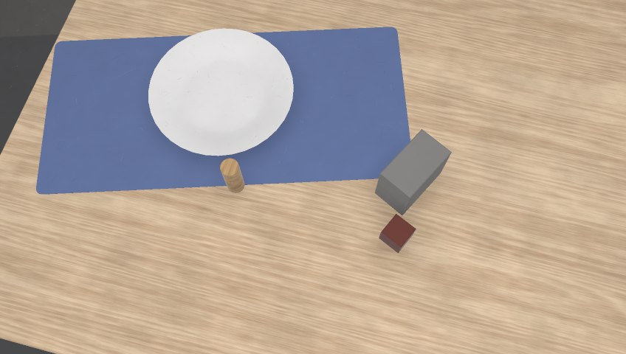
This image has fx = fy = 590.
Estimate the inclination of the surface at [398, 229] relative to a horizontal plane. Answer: 0°
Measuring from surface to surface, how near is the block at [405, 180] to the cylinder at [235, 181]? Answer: 20 centimeters
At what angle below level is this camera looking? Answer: 69°
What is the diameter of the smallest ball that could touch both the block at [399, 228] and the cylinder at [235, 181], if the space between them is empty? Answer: 22 centimeters
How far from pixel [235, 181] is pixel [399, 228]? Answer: 25 centimeters
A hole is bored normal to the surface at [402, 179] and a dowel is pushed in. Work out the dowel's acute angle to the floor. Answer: 90°
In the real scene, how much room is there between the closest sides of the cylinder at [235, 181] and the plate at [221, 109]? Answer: 3 centimeters
